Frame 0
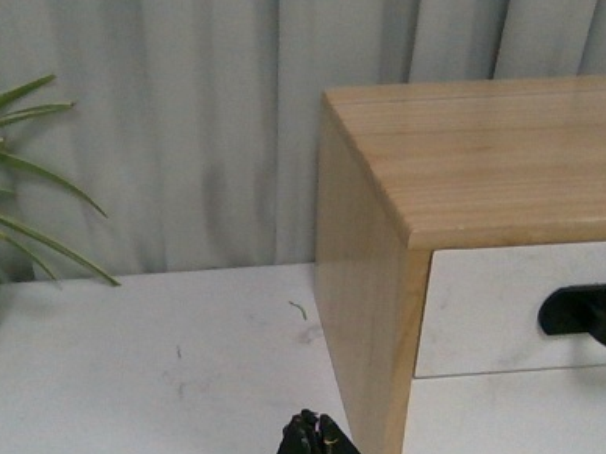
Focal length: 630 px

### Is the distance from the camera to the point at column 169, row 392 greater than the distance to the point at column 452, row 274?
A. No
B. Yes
B

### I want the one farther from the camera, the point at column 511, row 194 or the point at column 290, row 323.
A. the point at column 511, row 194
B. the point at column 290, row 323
B

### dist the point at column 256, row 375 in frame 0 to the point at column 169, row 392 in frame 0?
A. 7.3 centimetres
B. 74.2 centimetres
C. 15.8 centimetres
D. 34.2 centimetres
A

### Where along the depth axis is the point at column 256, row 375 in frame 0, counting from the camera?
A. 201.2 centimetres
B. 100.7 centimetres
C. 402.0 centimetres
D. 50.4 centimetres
D

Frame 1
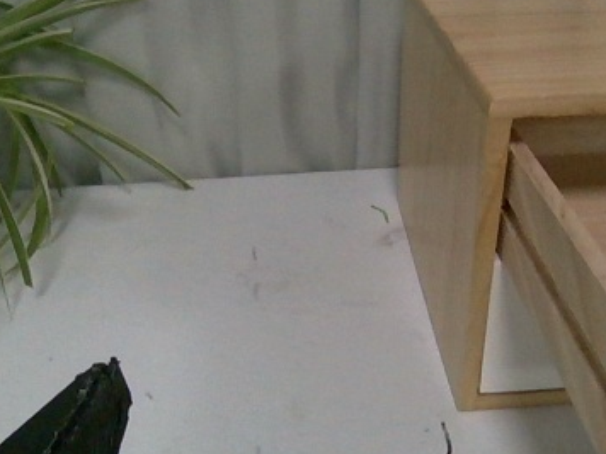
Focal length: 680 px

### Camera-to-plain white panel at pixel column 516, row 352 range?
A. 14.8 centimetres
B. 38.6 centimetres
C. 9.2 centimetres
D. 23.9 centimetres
B

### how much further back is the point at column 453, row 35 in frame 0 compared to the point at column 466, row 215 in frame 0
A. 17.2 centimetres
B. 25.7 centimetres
B

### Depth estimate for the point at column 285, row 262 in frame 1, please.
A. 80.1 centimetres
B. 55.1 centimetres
B

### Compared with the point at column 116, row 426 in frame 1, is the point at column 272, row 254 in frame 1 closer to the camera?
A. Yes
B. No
B

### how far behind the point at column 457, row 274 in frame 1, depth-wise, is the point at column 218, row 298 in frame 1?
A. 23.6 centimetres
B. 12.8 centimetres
B

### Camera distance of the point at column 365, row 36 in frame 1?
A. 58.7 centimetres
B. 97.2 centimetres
A

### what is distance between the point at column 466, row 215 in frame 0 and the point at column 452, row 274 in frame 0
2.8 centimetres.

